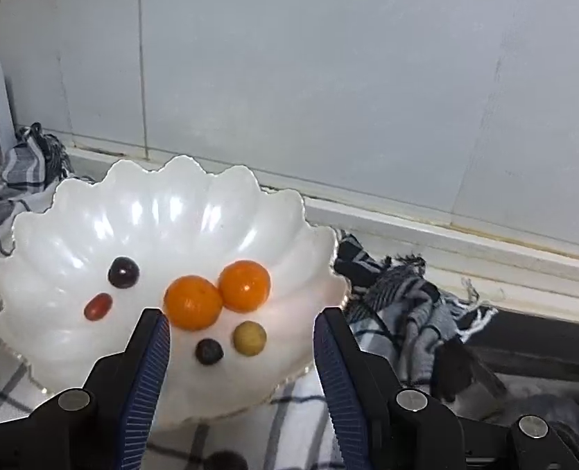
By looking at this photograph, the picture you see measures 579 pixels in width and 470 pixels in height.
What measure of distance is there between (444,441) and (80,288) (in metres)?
0.353

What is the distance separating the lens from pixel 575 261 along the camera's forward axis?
1.373 feet

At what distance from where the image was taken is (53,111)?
17.61 inches

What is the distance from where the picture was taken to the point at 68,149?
468mm

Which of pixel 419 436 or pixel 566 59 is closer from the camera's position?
pixel 419 436

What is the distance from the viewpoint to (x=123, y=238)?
39.7 cm

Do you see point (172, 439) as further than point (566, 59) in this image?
No

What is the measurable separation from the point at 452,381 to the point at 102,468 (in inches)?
11.26

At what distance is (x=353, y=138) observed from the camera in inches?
15.78

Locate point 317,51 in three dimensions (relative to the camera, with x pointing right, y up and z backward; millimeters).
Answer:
(27, 161, -354)

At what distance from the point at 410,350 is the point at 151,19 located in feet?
1.233

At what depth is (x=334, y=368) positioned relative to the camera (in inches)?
3.94

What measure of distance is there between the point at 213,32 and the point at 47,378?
32.1cm

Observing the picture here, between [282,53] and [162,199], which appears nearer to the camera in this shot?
[282,53]

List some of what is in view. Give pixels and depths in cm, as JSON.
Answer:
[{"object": "small dark fruit", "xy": [210, 351], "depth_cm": 31.7}, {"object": "yellow-brown fruit", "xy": [249, 337], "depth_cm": 32.3}, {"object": "red oval fruit", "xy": [98, 308], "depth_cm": 32.9}, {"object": "white scalloped bowl", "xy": [69, 240], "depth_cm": 36.0}, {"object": "dark round fruit", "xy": [122, 272], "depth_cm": 35.5}]

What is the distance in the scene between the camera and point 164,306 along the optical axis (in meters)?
0.331

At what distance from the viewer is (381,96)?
1.207ft

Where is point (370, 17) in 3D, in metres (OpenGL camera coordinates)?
(0.073, 0.181, -0.324)
